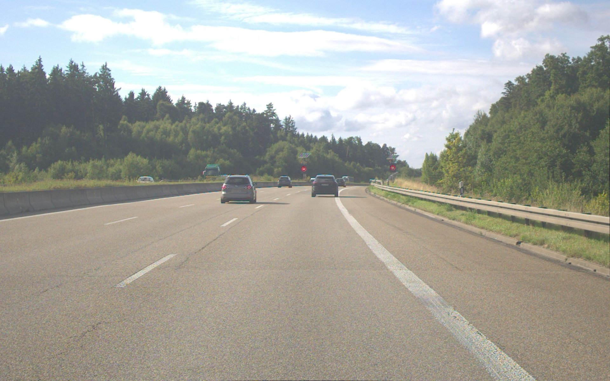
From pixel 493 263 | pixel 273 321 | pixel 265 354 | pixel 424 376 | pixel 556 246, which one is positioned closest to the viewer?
pixel 424 376

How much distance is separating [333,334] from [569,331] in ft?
7.82

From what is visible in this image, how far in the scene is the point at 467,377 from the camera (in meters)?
8.21

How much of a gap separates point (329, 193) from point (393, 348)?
2703 inches

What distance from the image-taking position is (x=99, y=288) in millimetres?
14349

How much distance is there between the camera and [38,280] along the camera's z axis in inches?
601

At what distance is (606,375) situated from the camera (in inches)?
333

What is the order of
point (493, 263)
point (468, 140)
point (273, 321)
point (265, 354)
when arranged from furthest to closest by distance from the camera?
point (468, 140)
point (493, 263)
point (273, 321)
point (265, 354)

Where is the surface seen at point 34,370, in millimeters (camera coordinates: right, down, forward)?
(-2078, 1416, 8430)

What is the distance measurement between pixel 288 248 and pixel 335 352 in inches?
521

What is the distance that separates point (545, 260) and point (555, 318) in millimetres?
8277

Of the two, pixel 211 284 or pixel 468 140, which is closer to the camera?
pixel 211 284

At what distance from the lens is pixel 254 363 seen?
29.0 ft

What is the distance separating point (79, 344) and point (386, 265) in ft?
30.5

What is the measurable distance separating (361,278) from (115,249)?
7333mm

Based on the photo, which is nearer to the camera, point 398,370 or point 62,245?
point 398,370

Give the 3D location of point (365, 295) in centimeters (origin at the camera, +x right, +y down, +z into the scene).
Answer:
(79, 137, 1377)

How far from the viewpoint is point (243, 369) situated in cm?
842

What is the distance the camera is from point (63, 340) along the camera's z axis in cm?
982

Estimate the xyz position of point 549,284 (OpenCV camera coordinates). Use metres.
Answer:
(3.49, 1.38, 15.40)

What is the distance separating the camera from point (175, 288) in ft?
47.5

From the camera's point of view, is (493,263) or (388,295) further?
(493,263)

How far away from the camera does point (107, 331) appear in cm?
1044
